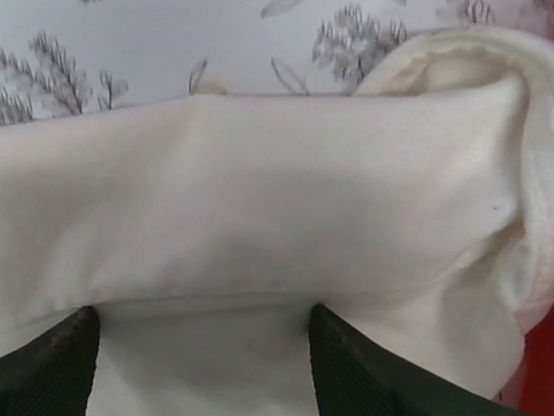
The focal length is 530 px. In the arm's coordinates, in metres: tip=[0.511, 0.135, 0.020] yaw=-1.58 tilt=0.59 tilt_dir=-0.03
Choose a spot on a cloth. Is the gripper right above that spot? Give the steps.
Cloth: pixel (416, 203)
Where the gripper would land: (202, 316)
Offset right in the image ≈ 0.054 m
Offset up in the image ≈ 0.034 m
Image right, in the arm's axes = (cos(yaw), sin(yaw)) = (cos(-1.58), sin(-1.58)) = (-0.009, -1.000)
Image up, in the arm's axes = (-sin(yaw), cos(yaw)) = (1.000, -0.009)
Move = offset right × image right + offset up × image up = 0.054 × (-0.009, -1.000) + 0.034 × (1.000, -0.009) = (0.034, -0.054) m
New position = tip + move = (0.511, 0.135) + (0.034, -0.054) = (0.545, 0.081) m
Distance to move = √(0.034² + (-0.054)²) = 0.064 m
Lined up (within 0.02 m)? 0.064 ≥ 0.02, so no
